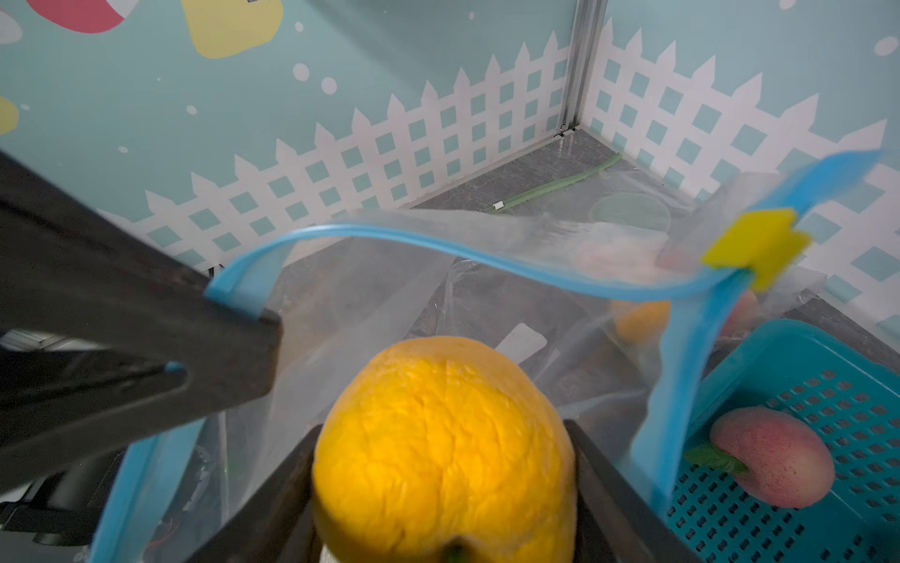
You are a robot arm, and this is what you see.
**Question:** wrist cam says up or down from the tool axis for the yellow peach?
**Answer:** up

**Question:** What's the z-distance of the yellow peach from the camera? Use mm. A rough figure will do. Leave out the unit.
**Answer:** 77

